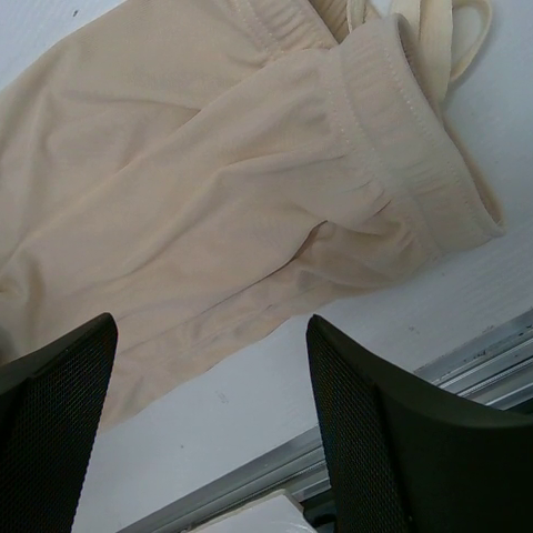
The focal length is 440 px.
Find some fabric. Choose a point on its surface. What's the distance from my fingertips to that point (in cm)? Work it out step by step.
Where the fingertips would meet: at (209, 321), depth ≈ 14.9 cm
Fabric: at (209, 169), depth ≈ 25.8 cm
Forward = object depth - fingertip depth = 25.8 - 14.9 = 10.9 cm
Right of the fingertips ≈ -0.5 cm
Down from the fingertips ≈ -7.8 cm
Total distance = sqrt(forward^2 + right^2 + down^2) = sqrt(10.9^2 + (-0.5)^2 + (-7.8)^2) = 13.4 cm
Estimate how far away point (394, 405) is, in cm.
7.4
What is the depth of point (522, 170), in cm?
21.8
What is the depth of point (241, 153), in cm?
24.6
